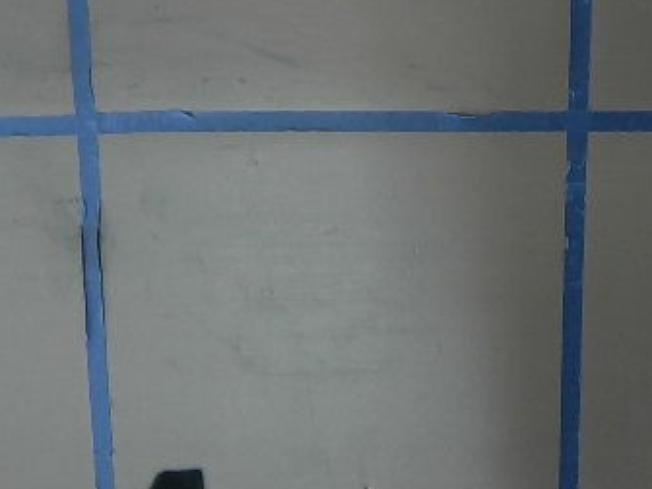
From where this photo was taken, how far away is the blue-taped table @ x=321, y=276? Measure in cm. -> ~44.9 centimetres
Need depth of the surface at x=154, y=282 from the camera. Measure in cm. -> ~46.1 centimetres
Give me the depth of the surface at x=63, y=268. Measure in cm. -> ~46.6 centimetres
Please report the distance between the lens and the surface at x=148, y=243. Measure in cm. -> ~45.7 centimetres
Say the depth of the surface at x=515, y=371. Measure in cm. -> ~44.8 centimetres
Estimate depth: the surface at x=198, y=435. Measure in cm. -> ~47.8 centimetres
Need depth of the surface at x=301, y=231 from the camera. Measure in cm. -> ~44.5 centimetres
